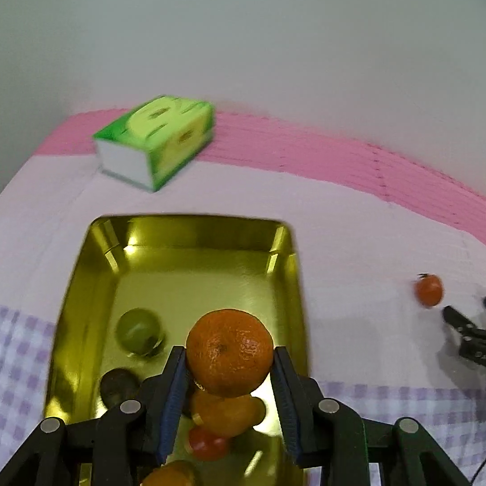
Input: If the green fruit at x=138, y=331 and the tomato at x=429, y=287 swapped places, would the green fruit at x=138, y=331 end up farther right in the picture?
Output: Yes.
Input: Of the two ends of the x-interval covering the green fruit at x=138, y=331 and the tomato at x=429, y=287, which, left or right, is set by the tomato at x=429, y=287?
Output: Right.
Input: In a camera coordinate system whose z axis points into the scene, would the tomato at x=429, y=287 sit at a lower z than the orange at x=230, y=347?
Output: No.
